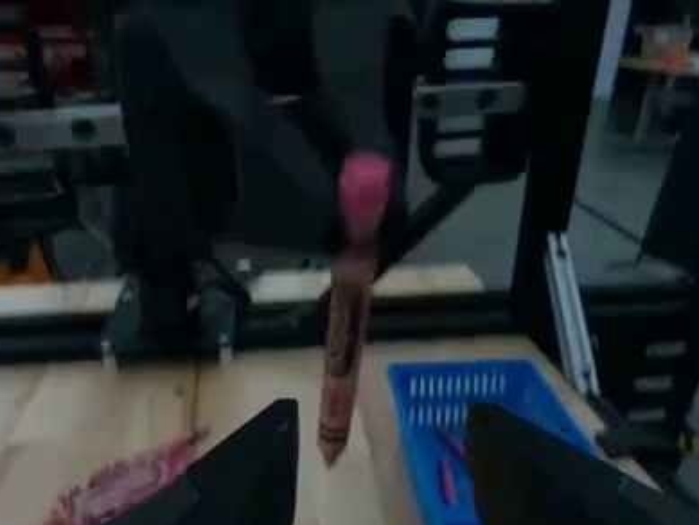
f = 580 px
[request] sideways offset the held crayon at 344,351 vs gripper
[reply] 0.8 centimetres to the left.
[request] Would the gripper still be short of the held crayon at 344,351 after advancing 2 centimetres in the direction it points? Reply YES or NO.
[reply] YES.
